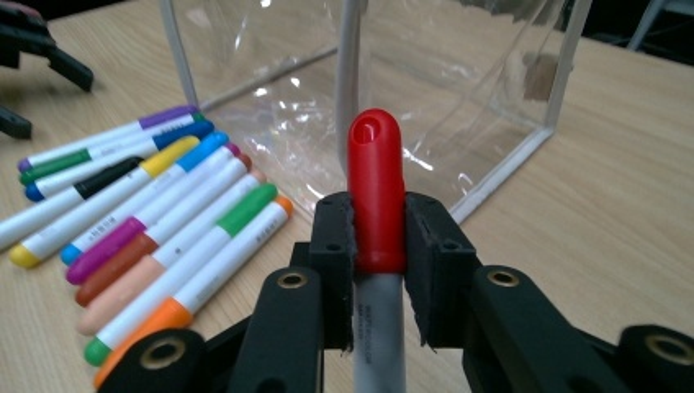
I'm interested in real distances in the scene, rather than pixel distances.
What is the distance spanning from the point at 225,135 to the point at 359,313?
0.230 m

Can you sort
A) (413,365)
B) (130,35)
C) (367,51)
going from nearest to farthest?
(413,365)
(367,51)
(130,35)

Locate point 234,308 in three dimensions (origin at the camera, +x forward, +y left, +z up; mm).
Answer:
(196, 61, -62)

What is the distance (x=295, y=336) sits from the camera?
2.10 inches

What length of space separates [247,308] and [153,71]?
319 millimetres

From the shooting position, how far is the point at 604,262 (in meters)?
0.208

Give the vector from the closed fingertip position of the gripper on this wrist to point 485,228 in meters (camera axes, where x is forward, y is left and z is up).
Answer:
(0.115, -0.080, -0.014)

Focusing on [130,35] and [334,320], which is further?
[130,35]

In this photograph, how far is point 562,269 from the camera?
206mm

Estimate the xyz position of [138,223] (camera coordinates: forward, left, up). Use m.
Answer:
(0.220, 0.129, -0.017)

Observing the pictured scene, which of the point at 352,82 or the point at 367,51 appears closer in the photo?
the point at 352,82

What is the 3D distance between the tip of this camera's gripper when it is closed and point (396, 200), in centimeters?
1.9

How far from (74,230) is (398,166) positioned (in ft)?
0.748

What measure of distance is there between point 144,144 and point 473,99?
28.3 centimetres

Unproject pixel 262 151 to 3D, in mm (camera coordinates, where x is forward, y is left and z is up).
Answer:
(287, 67, 36)

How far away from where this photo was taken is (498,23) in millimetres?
443

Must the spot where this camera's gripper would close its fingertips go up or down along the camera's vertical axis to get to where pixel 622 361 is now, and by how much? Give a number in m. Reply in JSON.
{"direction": "down", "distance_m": 0.019}

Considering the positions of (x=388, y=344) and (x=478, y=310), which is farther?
(x=388, y=344)

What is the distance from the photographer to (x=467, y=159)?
27.2 cm

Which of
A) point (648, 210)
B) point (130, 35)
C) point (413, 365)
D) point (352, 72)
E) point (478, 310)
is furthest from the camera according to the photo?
point (130, 35)

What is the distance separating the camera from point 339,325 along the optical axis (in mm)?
73

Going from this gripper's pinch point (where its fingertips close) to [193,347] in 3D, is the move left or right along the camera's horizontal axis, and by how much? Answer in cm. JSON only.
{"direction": "left", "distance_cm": 3.2}

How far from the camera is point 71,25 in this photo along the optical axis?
486 mm

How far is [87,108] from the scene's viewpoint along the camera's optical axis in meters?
0.340

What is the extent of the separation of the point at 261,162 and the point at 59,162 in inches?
5.80

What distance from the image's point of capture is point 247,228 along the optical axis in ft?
0.716

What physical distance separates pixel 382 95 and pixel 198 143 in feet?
0.554
